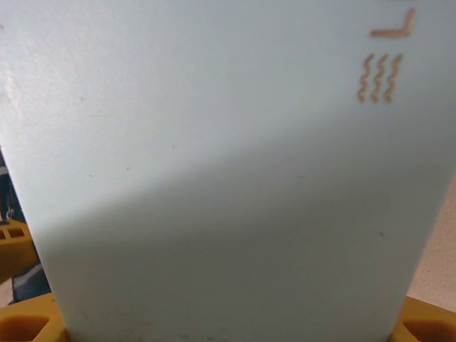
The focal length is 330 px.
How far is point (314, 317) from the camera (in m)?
0.060
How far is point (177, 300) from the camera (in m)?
0.059
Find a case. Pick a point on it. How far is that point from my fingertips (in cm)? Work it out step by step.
Where the fingertips would meet: at (230, 304), depth: about 9.4 cm
Case: at (209, 145), depth: about 4.8 cm
Forward = object depth - fingertip depth = 4.8 - 9.4 = -4.6 cm
Right of the fingertips: about -0.4 cm
Down from the fingertips: about -4.0 cm
Distance = sqrt(forward^2 + right^2 + down^2) = sqrt((-4.6)^2 + (-0.4)^2 + (-4.0)^2) = 6.1 cm
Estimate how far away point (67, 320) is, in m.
0.063
